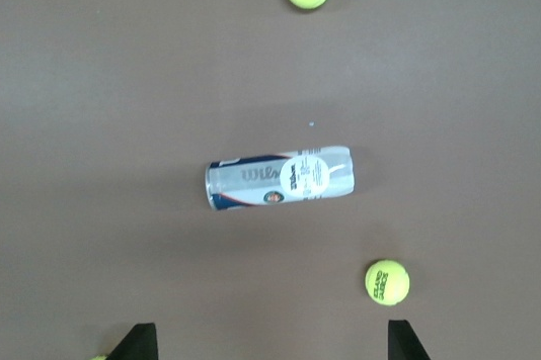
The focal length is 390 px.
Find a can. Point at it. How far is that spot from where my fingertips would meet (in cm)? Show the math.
Where the fingertips would meet: pixel (273, 327), depth: about 16.4 cm
Can: pixel (315, 173), depth: about 55.2 cm
Ahead = object depth - fingertip depth = 55.2 - 16.4 = 38.8 cm
Right of the fingertips: about 3.4 cm
Down from the fingertips: about -7.6 cm
Total distance = sqrt(ahead^2 + right^2 + down^2) = sqrt(38.8^2 + 3.4^2 + (-7.6)^2) = 39.7 cm
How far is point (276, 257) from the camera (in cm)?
65.1
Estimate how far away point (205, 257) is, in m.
0.655
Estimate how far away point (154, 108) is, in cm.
61.1
